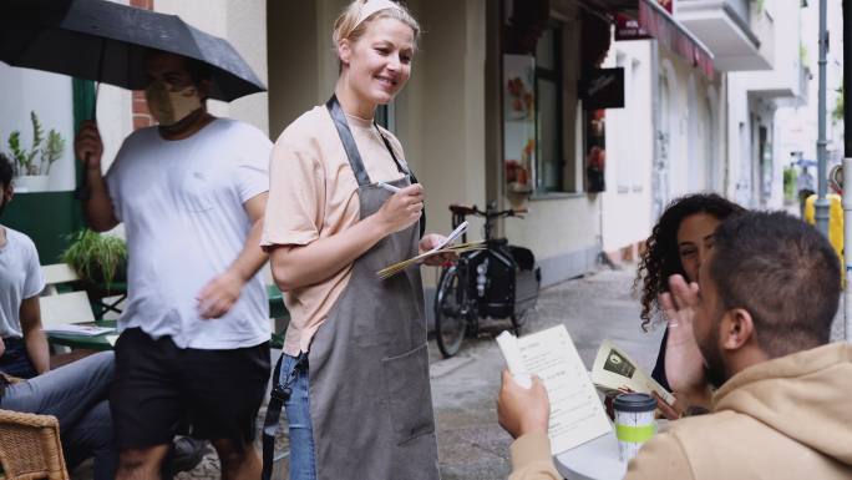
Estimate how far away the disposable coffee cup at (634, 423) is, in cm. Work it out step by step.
Opposite edges: (620, 393), (628, 461)
Actual span ≈ 13.8 cm
Span in pixels = sqrt((628 - 620)^2 + (461 - 393)^2) = 68 px
Focal length ≈ 1000 px
Depth = focal length * actual span / span in pixels = 1000 * 13.8 / 68 = 202.9 cm
